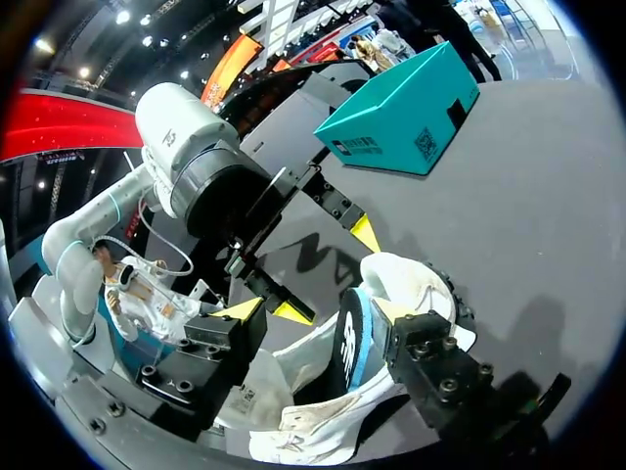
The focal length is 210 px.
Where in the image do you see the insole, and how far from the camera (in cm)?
(352, 338), 10.6 cm

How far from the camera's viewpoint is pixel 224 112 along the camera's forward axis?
6.844 feet

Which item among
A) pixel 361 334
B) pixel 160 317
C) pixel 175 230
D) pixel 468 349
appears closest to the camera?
pixel 361 334

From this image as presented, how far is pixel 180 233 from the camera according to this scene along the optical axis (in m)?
2.341

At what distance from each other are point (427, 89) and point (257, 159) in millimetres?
2310

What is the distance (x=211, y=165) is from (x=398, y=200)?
29.6cm

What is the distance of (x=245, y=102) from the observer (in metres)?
2.100

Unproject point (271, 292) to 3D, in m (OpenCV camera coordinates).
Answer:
(-0.042, 0.063, 0.188)

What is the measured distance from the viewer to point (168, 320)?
0.978 meters

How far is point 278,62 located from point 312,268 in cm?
701.6

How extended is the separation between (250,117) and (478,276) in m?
2.628

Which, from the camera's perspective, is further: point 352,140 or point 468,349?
point 352,140

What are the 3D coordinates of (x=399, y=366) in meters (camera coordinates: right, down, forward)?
(0.033, 0.055, 0.063)

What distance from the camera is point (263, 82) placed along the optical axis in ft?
6.715

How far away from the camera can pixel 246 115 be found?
2.166 meters

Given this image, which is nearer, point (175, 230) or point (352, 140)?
point (352, 140)

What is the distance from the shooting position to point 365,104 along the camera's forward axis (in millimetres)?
588

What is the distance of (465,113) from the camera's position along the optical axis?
11.34 inches
